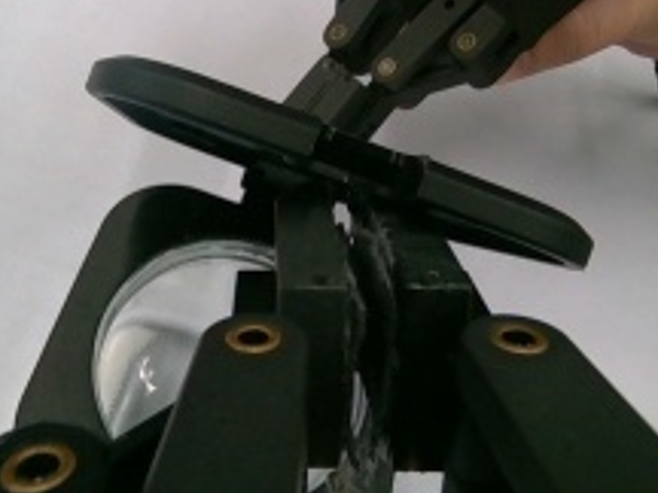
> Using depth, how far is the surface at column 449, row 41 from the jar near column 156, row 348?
Roughly 4.4 inches in a straight line.
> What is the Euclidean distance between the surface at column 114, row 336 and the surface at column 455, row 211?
Straight line: 2.7 inches.
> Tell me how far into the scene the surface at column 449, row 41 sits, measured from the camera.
That's 7.0 inches.
